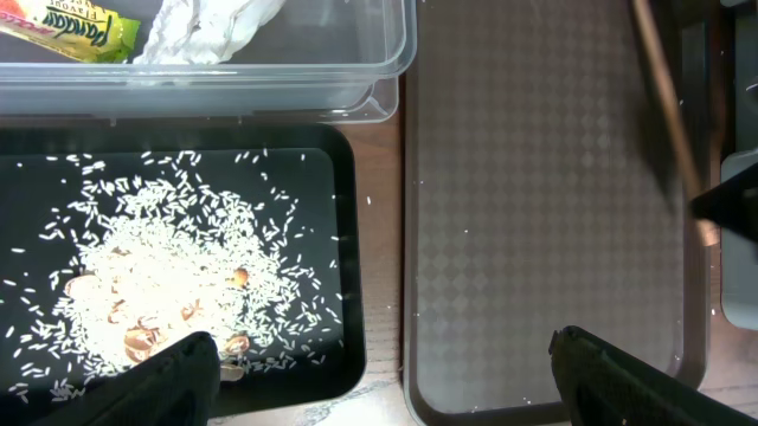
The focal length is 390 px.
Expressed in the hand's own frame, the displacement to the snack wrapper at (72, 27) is 19.8 cm left, 7.2 cm up and 20.0 cm forward.
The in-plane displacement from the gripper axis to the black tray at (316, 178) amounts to 4.9 cm left and 3.3 cm down.
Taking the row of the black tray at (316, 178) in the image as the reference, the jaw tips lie below it.
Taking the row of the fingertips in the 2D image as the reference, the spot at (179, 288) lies above it.
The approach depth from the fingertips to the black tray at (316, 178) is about 20.6 cm.
